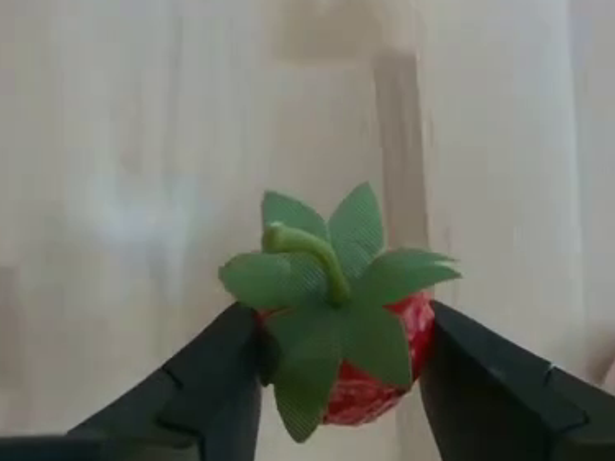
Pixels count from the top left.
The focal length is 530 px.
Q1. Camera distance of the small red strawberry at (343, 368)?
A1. Close to 84 mm.

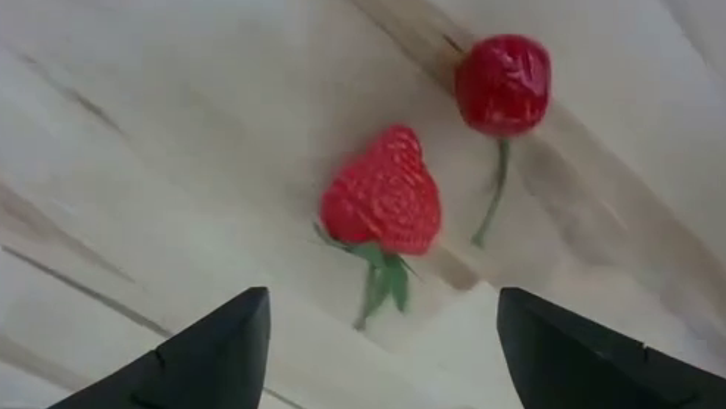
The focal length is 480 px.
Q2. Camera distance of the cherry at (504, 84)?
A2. Close to 116 mm.

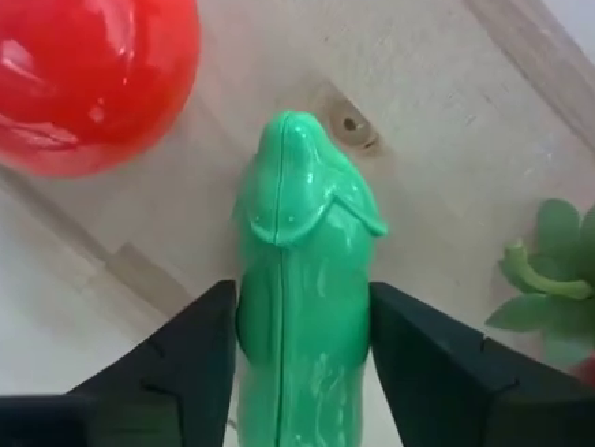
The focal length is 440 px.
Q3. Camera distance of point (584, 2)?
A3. Close to 102 mm.

